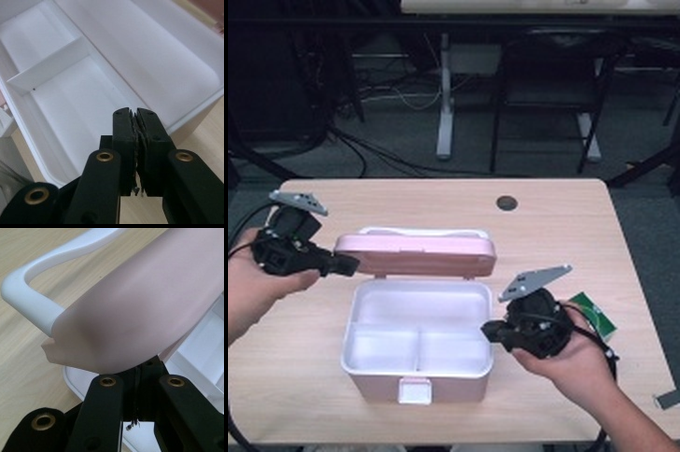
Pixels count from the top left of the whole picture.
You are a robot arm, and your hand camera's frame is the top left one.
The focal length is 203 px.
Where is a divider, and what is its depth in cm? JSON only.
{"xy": [49, 65], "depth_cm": 17.8}
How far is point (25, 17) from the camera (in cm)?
22.3
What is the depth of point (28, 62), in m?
0.20
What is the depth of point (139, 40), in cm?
19.7
